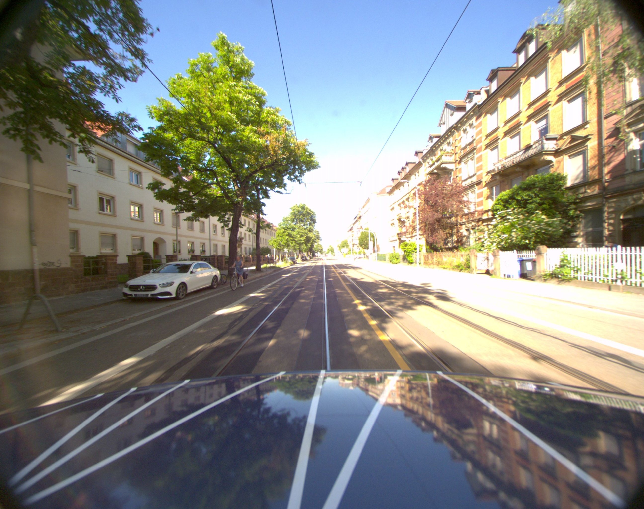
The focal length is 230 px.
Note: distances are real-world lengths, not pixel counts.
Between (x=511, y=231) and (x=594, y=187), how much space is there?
15.6 ft

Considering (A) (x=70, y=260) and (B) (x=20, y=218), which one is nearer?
(B) (x=20, y=218)

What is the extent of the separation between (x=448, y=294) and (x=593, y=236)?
41.4 feet

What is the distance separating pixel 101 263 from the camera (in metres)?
10.8

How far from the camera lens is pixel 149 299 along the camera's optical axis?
7.88 meters

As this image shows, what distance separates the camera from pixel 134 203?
19853 millimetres

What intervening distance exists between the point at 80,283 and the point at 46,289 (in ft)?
3.89

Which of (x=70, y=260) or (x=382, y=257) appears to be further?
(x=382, y=257)

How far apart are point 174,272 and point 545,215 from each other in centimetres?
2136

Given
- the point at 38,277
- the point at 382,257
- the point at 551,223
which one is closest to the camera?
the point at 38,277

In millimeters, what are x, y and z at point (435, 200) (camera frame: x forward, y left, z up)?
(19153, -9486, 4779)

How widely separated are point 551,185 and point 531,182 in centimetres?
99

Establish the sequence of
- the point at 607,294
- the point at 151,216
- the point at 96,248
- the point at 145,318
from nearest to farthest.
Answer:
the point at 145,318
the point at 607,294
the point at 96,248
the point at 151,216

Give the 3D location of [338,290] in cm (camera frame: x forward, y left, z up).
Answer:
(1024, -67, -151)

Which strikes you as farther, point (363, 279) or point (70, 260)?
point (363, 279)

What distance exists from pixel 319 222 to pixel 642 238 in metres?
51.3

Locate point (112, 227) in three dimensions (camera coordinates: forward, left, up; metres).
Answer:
(17.62, 16.45, 2.31)

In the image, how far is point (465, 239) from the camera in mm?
24886

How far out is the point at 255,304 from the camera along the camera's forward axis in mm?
7920

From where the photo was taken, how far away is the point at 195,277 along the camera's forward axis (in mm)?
9813

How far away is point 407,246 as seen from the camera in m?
24.9

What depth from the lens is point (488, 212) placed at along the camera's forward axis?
69.9 ft

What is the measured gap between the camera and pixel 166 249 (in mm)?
23604
